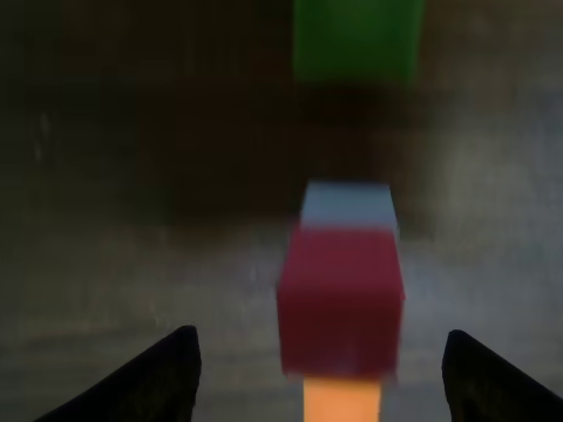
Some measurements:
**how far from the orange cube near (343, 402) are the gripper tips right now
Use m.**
around 0.037 m

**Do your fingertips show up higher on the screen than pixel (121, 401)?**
yes

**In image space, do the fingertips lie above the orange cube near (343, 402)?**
yes

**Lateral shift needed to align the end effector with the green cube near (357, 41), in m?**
0.007 m right

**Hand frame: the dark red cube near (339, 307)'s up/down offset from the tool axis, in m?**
0.025 m up

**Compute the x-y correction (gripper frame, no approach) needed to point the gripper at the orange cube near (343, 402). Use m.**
0.008 m right, then 0.034 m down

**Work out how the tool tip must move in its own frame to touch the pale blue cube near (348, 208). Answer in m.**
0.007 m right, then 0.028 m up, then 0.026 m forward

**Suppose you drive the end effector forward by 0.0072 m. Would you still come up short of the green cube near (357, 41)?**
yes

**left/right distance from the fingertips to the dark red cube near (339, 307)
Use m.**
0.005 m right

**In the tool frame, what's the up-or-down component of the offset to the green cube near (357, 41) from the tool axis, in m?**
0.071 m up

